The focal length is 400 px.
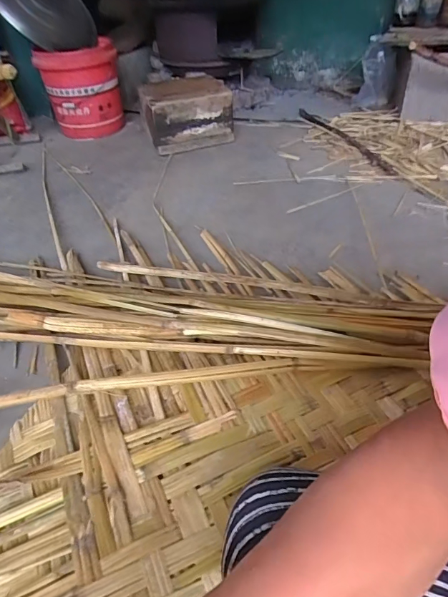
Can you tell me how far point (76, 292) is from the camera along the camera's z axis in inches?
26.76

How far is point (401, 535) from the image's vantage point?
0.248 metres

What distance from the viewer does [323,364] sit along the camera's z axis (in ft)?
1.805

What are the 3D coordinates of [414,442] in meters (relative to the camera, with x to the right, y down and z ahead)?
(0.123, 0.093, 0.259)

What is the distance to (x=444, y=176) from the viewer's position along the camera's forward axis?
104.7 centimetres

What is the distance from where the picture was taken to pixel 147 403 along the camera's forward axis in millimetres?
555

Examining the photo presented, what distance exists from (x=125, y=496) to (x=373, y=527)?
0.291 metres

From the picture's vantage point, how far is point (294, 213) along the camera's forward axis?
96.4 centimetres

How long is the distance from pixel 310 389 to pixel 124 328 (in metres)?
0.288

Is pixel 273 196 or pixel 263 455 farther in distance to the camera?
pixel 273 196

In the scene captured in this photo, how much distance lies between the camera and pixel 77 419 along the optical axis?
1.744 feet

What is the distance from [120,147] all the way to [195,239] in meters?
0.716

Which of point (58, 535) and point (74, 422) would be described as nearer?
point (58, 535)

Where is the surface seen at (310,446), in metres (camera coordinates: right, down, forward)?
(0.105, 0.179, 0.485)

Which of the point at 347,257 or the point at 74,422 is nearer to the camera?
the point at 74,422

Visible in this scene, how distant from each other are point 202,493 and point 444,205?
0.855m

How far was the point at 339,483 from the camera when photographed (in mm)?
262

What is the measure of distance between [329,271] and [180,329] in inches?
12.54

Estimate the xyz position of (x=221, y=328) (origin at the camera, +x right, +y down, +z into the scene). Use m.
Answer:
(-0.004, 0.044, 0.596)

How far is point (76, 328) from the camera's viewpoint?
24.05 inches

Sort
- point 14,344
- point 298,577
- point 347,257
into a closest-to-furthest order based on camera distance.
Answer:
point 298,577 < point 14,344 < point 347,257

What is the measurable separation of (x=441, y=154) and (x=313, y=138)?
387 millimetres

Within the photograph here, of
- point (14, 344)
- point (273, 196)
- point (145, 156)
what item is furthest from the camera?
point (145, 156)
